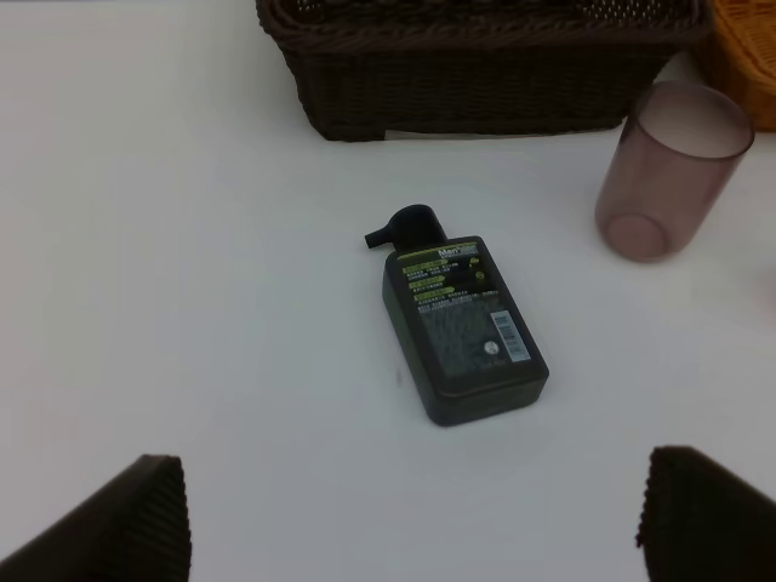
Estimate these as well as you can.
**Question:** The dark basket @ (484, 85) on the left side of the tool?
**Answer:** Nope.

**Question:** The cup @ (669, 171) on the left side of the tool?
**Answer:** Nope.

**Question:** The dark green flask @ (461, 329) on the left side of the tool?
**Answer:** Nope.

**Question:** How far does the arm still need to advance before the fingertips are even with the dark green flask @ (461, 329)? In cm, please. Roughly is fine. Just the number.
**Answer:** 25

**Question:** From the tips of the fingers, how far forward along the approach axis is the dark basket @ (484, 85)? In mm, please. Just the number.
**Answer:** 407

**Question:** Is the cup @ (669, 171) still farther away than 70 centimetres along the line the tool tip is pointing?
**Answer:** Nope.

